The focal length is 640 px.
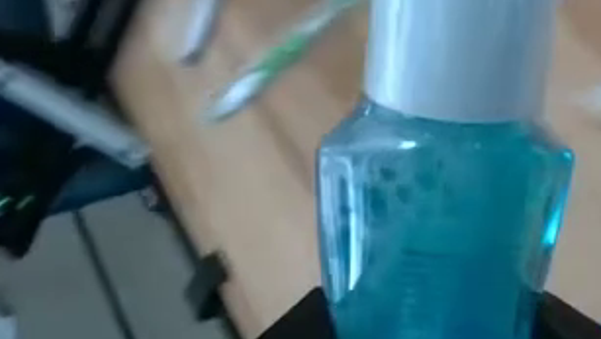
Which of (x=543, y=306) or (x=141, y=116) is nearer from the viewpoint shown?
(x=543, y=306)

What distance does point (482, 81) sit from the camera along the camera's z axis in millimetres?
75

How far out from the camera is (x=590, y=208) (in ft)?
0.978

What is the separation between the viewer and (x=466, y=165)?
0.251ft

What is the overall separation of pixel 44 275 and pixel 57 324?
0.228m

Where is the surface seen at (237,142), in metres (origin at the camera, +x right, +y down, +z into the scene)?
(-0.047, -0.020, 0.500)

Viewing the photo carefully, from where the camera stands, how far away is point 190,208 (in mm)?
544

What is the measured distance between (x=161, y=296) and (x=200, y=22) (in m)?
1.661

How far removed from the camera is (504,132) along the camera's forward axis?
0.077 m

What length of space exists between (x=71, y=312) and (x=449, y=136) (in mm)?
2675

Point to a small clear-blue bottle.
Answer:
(441, 302)

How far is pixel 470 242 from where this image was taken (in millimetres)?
79

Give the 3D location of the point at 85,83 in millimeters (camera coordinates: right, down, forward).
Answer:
(-202, -81, 633)

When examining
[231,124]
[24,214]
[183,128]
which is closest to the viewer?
[231,124]

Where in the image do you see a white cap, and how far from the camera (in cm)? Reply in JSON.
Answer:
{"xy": [464, 18], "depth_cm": 7.4}

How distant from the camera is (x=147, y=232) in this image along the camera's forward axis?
2136 millimetres

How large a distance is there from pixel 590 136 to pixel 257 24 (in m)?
0.271

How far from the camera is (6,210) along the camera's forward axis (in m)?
0.748

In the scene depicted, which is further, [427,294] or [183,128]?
[183,128]
